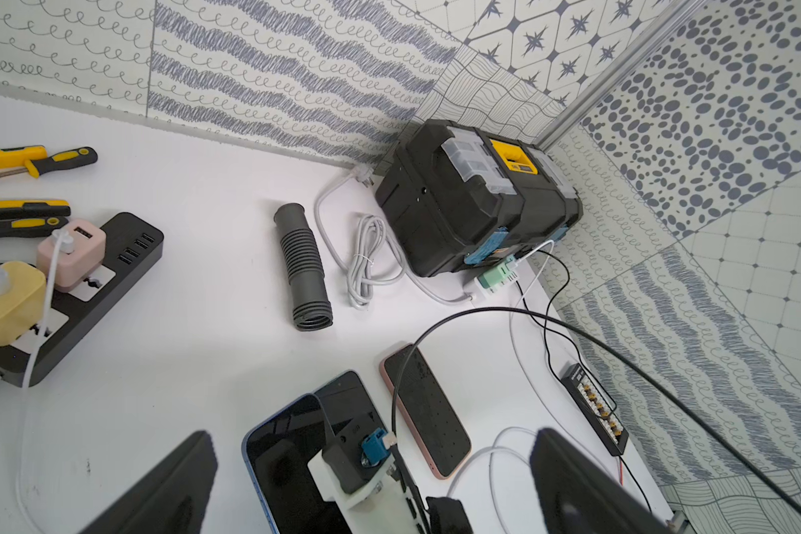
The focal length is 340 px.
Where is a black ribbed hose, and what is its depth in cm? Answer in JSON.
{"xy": [298, 244], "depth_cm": 43.6}
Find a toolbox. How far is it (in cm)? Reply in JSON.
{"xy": [475, 196], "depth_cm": 48.3}
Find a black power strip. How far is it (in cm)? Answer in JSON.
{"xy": [582, 388], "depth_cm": 64.3}
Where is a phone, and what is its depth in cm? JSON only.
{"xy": [425, 407], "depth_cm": 43.5}
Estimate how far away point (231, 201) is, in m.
0.469
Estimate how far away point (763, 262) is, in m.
0.556
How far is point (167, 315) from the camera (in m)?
0.347
